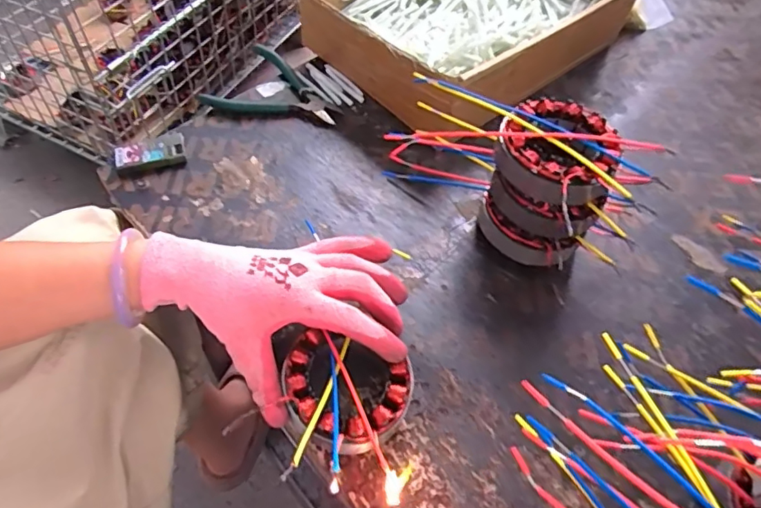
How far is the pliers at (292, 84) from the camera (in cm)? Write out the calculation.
Edge pixels: (199, 96), (342, 111)
True size across the view: about 16.4 cm
Size in pixels = sqrt((342 - 199)^2 + (111 - 96)^2) = 144 px
Focal length: about 540 px
Depth = focal length * true size / size in pixels = 540 * 16.4 / 144 = 61.5 cm
